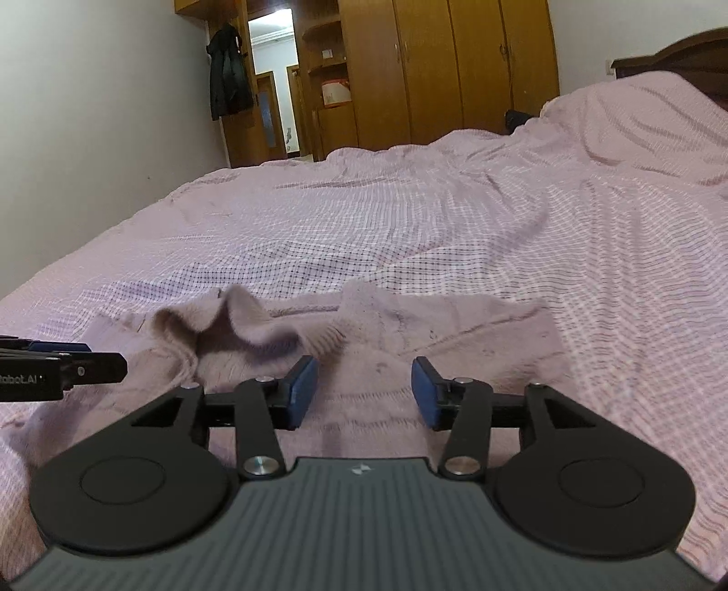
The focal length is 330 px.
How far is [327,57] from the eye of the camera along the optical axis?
2.631 meters

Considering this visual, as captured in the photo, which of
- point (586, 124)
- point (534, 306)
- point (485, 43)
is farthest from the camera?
point (485, 43)

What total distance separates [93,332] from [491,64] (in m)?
2.945

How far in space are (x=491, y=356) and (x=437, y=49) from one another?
9.079 feet

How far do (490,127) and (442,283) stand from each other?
2.621 m

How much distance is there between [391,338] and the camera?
250mm

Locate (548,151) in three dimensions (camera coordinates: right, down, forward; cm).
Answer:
(53.4, -38.9, 82.5)

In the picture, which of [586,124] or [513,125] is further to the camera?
[513,125]

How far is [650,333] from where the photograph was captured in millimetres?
212

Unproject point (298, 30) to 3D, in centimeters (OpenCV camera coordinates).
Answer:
(-61.3, -239.2, 247.7)

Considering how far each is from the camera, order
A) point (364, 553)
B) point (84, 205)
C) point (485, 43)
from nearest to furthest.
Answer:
point (364, 553), point (84, 205), point (485, 43)

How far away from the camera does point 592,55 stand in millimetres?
1561

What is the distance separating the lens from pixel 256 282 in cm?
38.6

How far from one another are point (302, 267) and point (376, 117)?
2.437m

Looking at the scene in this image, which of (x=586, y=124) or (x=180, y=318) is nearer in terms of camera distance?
(x=180, y=318)

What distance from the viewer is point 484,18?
198.4 centimetres

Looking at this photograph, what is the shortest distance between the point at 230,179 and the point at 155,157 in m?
1.494

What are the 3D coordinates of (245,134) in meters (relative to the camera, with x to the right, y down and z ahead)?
(-1.094, -1.394, 2.780)

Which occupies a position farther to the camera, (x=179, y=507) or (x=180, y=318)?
(x=180, y=318)

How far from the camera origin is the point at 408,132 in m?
2.471

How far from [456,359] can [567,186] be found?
479mm

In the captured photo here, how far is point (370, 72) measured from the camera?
7.455ft

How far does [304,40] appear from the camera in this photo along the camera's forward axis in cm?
254.5
